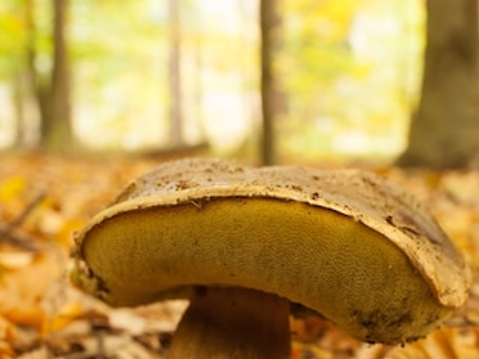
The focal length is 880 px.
does the spot at x=234, y=198 exceed 20 cm in distance from the camera Answer: yes
Need depth of the mushroom pore surface from the camera. In cm, please. Just the number. Answer: 26.3
The spot at x=301, y=223 or the spot at x=280, y=312, farther from camera? Answer: spot at x=280, y=312
How far into the scene is the spot at x=48, y=327, counting from the camera (cm)? Just the number. Answer: 44.1
how far away is the spot at x=301, y=223 from the mushroom pore surface at x=277, y=252
In cm, please. Just the number. Answer: 1.6
